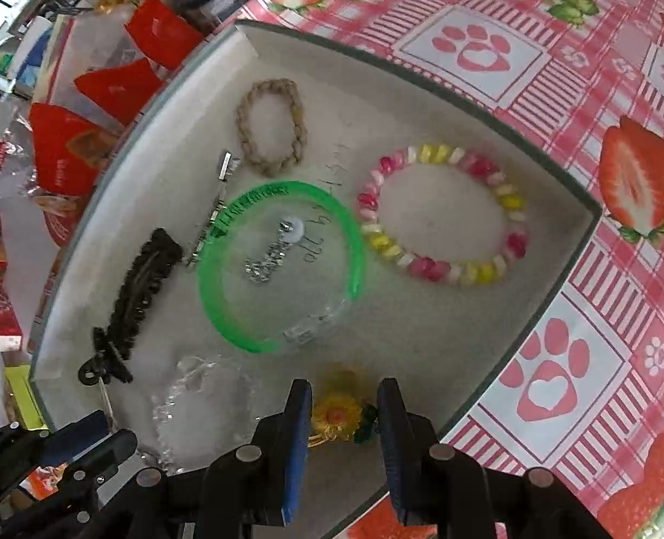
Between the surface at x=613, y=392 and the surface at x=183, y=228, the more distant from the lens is the surface at x=183, y=228.
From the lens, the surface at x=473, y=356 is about 12.1 cm away.
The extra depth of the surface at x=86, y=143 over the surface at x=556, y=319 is 22.8 cm.
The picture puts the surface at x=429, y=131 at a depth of 13.8 cm.
